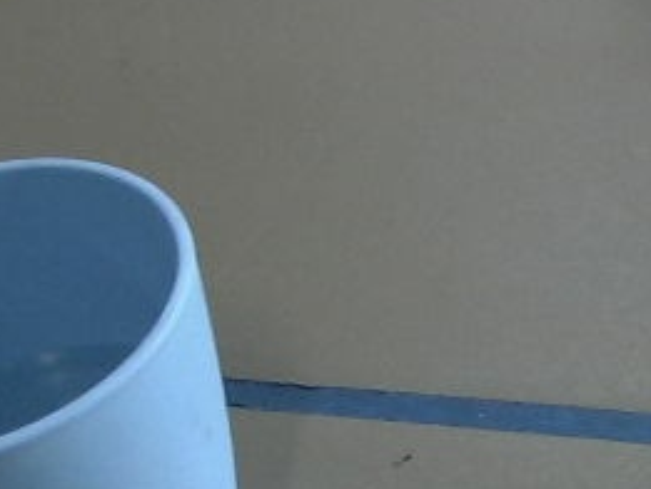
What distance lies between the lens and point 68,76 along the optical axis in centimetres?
46.6

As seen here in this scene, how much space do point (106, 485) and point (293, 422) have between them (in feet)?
0.382

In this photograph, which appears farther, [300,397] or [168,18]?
[168,18]

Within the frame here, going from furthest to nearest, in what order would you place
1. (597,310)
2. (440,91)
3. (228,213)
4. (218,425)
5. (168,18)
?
(168,18), (440,91), (228,213), (597,310), (218,425)

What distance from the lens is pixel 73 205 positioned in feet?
0.816

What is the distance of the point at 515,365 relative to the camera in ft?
1.066

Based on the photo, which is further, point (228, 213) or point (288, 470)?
point (228, 213)

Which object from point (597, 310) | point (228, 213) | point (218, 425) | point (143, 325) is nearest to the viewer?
point (218, 425)

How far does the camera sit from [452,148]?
0.401 metres

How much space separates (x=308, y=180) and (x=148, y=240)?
160 millimetres

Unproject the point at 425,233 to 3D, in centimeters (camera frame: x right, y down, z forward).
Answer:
(3.2, -0.4, 37.1)

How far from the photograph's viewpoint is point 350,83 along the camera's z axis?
43.6 centimetres

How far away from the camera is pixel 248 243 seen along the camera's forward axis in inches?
14.95

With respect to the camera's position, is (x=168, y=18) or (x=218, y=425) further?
(x=168, y=18)

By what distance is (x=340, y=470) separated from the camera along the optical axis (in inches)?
12.11

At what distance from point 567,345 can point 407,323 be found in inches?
1.90

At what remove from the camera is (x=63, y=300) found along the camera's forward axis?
266 millimetres

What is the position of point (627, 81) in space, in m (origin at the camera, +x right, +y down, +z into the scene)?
(0.110, -0.060, 0.414)

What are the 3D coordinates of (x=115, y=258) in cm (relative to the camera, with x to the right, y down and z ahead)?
(-4.4, 0.3, 25.4)

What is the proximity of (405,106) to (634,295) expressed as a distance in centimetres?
12.5

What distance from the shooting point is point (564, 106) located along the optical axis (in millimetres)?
409

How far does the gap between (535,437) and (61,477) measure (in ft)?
0.474

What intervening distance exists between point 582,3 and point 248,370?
0.216 meters
